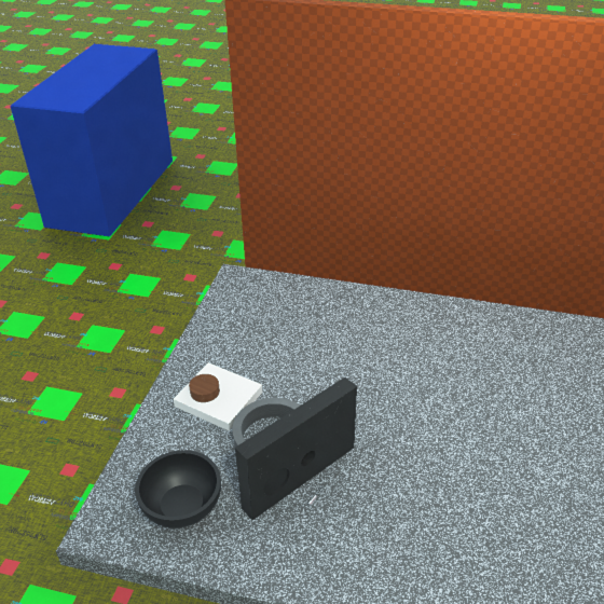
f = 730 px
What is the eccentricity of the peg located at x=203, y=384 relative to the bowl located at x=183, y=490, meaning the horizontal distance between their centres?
161 mm
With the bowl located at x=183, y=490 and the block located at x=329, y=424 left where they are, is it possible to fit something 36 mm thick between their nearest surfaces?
no
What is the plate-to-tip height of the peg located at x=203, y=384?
14 mm
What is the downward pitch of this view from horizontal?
39 deg
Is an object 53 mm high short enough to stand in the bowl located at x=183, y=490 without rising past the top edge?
no
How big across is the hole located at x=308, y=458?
21 mm
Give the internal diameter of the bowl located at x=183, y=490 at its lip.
84 mm
